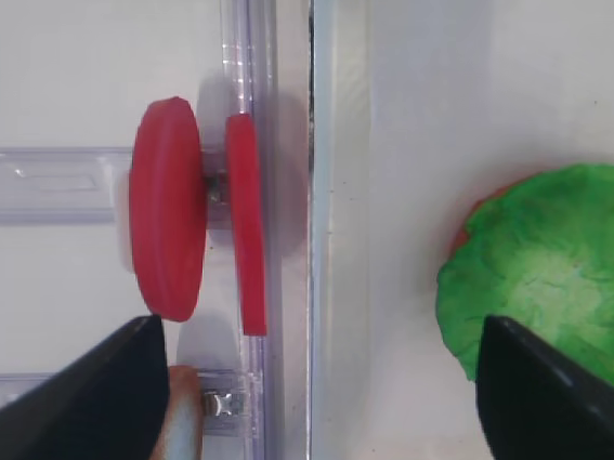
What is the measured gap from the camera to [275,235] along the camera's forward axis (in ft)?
0.811

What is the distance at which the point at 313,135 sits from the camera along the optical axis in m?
0.231

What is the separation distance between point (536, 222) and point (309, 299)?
0.355ft

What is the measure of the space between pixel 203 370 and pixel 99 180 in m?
0.107

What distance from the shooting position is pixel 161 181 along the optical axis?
6.19 inches

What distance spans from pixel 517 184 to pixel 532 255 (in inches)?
1.24

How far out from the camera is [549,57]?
0.715ft

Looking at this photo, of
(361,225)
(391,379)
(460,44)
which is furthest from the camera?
(391,379)

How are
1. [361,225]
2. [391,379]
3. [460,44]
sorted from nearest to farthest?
1. [460,44]
2. [361,225]
3. [391,379]

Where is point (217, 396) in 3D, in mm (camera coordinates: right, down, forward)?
(-45, 84, 273)

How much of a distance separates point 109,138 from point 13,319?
4.13 inches

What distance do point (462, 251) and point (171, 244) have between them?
0.412ft

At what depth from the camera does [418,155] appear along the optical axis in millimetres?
234

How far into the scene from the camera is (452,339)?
9.50 inches

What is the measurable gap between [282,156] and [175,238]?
8.0cm

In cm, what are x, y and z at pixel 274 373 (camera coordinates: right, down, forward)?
(-1.6, 7.3, 27.2)

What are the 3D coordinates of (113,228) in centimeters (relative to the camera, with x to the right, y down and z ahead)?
(-8.9, -0.1, 24.7)

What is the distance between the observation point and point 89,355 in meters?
0.098

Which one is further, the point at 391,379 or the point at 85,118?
the point at 391,379

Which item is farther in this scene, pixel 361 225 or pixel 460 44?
pixel 361 225

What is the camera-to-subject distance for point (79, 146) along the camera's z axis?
0.768ft

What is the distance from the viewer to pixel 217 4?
0.214 metres

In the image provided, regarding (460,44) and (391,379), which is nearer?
(460,44)
